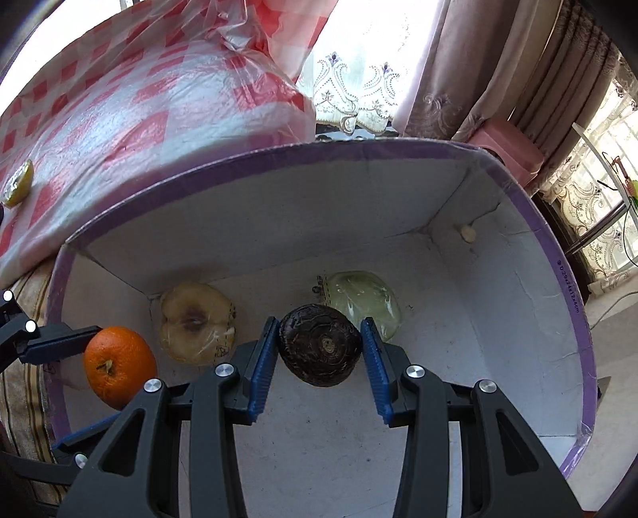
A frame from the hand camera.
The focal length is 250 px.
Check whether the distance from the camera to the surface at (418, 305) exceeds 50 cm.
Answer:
No
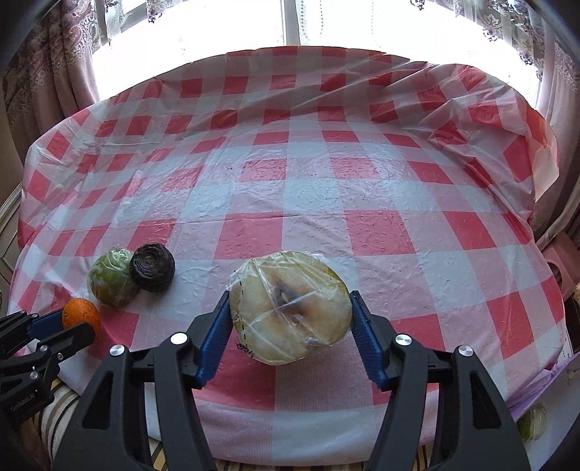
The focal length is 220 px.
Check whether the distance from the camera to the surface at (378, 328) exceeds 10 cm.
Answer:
No
